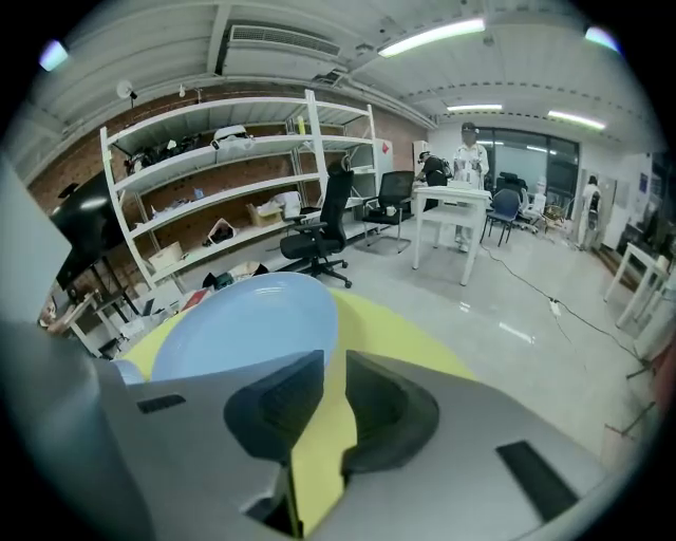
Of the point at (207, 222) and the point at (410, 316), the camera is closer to the point at (410, 316).
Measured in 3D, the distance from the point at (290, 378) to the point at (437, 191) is 1.464 m.
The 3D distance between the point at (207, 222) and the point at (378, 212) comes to 2.075 m.
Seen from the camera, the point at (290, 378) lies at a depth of 0.070 m.
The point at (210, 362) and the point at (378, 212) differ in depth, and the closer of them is the point at (210, 362).
